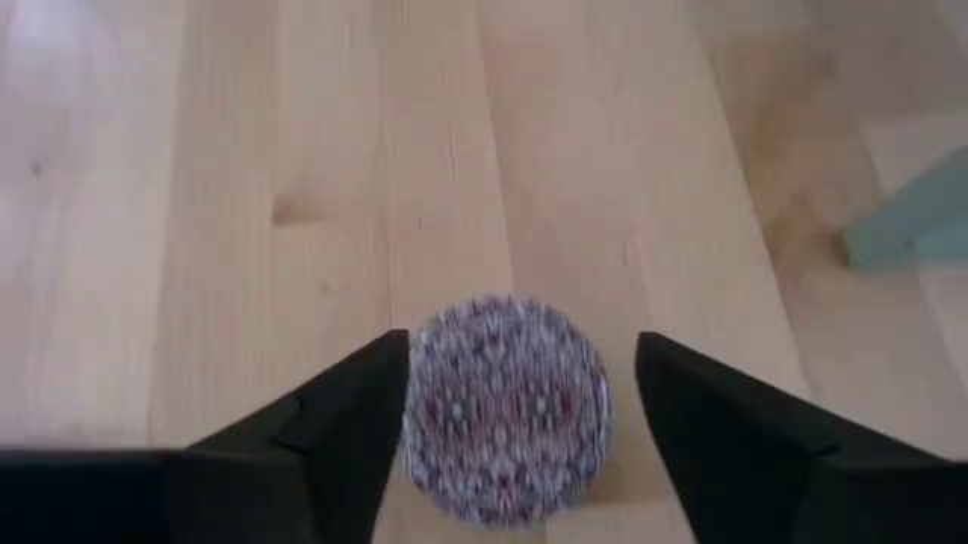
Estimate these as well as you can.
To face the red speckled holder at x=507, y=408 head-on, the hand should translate 0.4 cm to the left and 1.9 cm down.
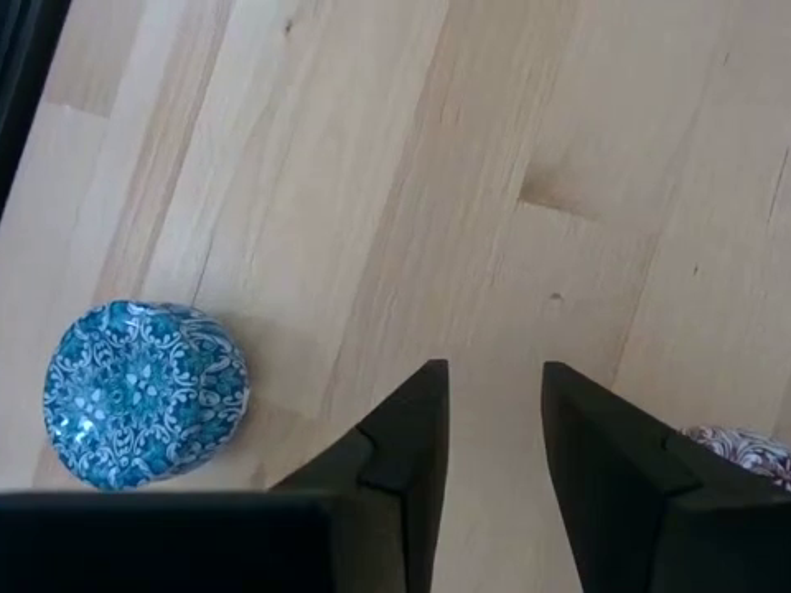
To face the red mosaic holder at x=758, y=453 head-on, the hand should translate 5.9 cm to the right and 2.1 cm down.
